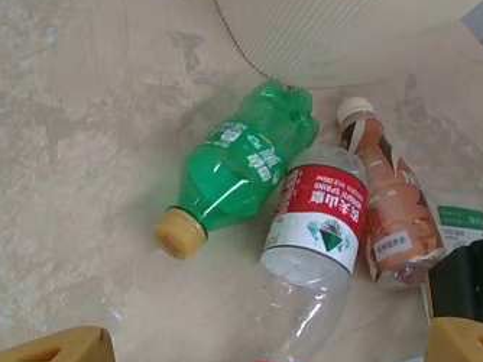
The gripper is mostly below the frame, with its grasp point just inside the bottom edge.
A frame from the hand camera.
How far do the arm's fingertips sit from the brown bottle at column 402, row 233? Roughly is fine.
32 centimetres.
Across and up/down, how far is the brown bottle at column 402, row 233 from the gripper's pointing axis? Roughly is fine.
Right: 10 centimetres, then down: 16 centimetres.
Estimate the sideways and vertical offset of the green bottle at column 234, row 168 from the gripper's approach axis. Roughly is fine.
Left: 2 centimetres, then down: 11 centimetres.
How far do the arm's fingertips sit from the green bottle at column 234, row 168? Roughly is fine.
28 centimetres.
